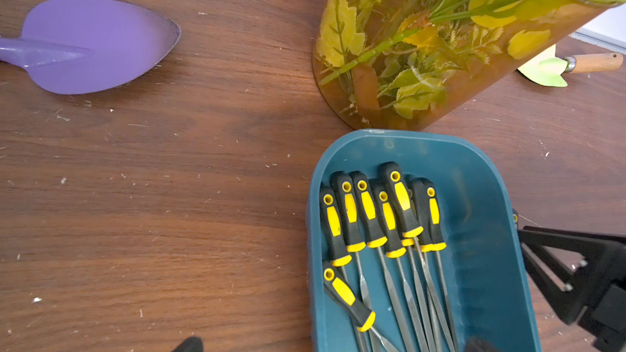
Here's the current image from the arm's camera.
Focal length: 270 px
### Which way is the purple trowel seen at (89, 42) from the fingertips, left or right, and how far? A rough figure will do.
18cm to the left

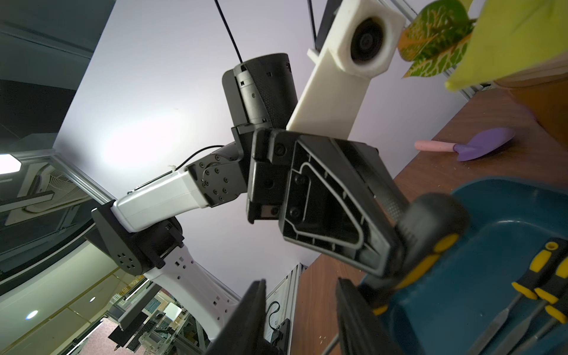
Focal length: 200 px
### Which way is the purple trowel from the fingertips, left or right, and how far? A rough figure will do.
35cm to the right

